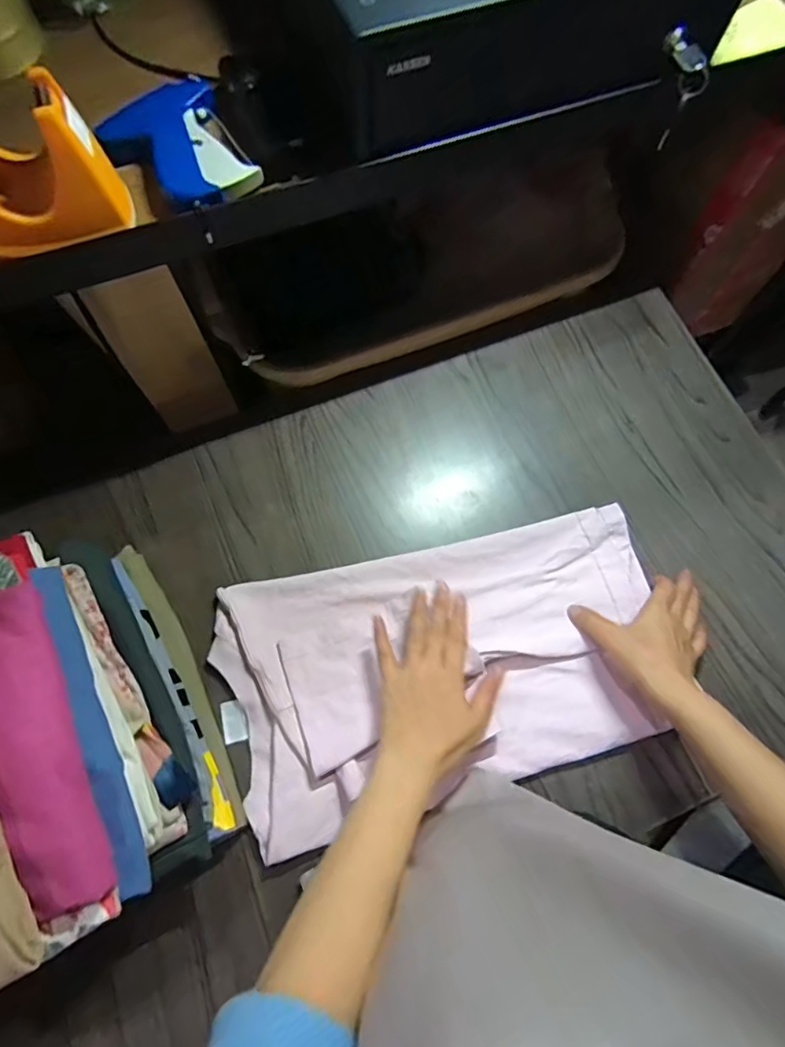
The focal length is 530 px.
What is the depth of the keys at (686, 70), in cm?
43.0
